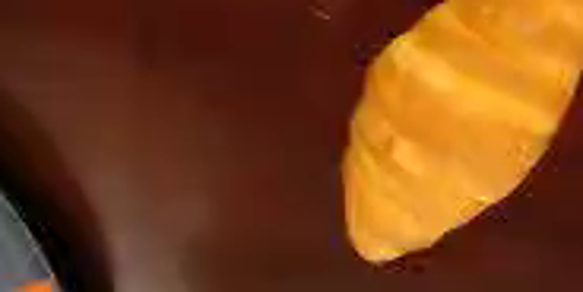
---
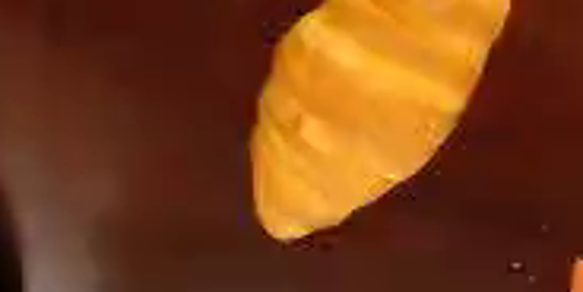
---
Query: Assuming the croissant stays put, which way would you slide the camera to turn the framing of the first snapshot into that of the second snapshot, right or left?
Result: right
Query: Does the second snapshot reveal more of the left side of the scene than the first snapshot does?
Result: no
